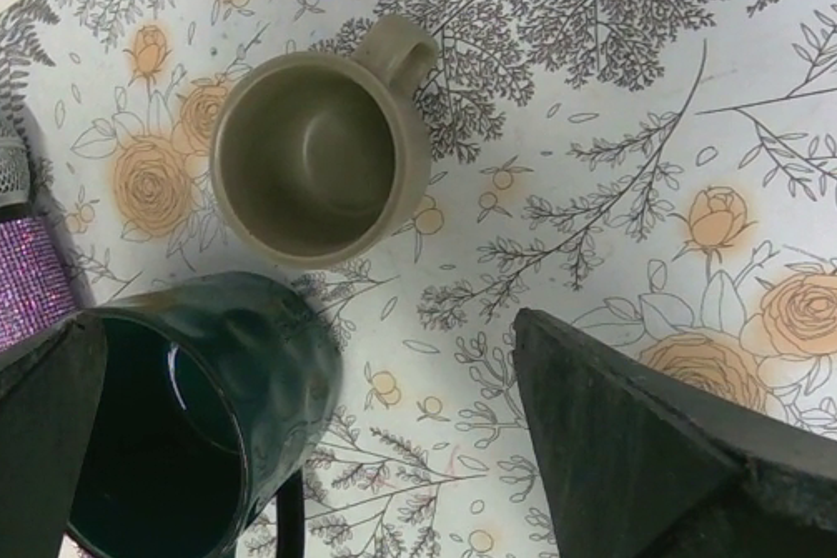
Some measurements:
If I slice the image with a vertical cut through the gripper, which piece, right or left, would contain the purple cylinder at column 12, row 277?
left
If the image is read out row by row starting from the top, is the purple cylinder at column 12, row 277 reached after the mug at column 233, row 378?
no
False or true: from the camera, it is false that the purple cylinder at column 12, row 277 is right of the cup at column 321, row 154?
true
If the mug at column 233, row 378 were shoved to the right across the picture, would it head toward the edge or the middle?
the middle
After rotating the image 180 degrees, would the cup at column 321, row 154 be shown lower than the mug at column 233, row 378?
yes
